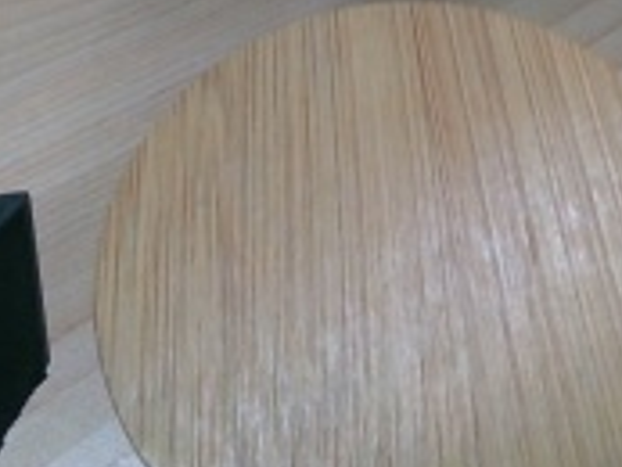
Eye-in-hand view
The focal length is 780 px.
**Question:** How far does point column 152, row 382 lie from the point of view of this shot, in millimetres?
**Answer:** 68 millimetres.

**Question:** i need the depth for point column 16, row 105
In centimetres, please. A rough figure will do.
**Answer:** 18 centimetres.

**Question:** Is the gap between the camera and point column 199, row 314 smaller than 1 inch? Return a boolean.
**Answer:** False

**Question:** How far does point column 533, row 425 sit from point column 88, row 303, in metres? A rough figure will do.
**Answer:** 0.11 metres.

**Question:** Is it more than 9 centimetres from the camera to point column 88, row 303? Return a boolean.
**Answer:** True

